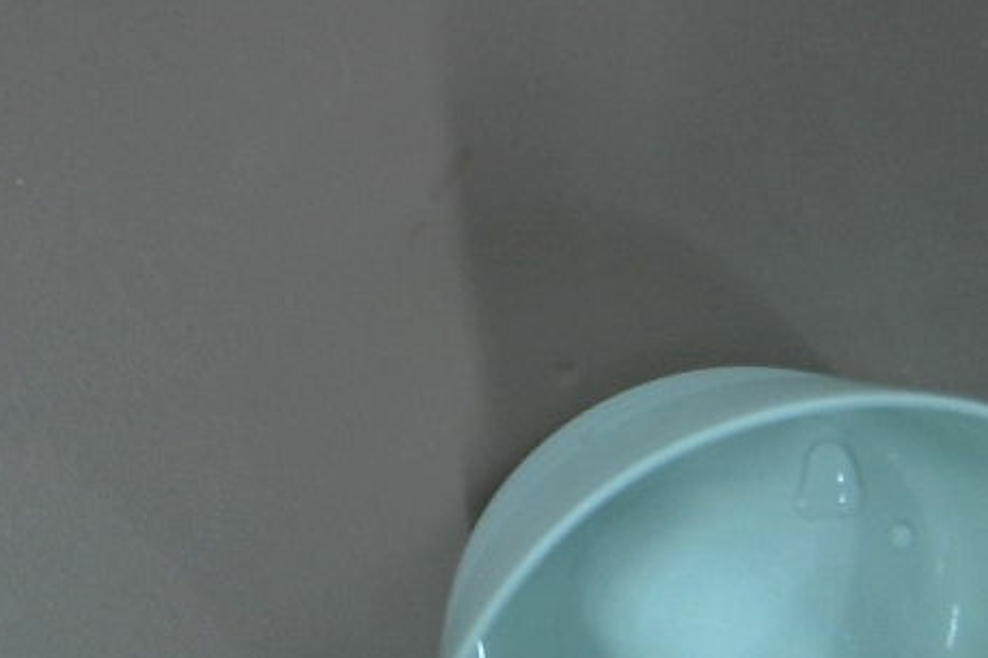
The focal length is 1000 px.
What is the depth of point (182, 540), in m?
0.18
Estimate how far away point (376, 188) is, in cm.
17.1
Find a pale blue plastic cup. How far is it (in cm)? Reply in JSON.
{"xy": [743, 544], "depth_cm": 17.9}
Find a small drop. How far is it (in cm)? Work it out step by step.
Position in the image: (829, 490)
Edges: (801, 481), (859, 481)
Apparent size = 859 - 801 = 58 px
Real size ≈ 1.1 cm
Distance = focal length × real size / apparent size = 1000 × 1.1 / 58 = 19.0 cm
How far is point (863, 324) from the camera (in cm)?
18.1
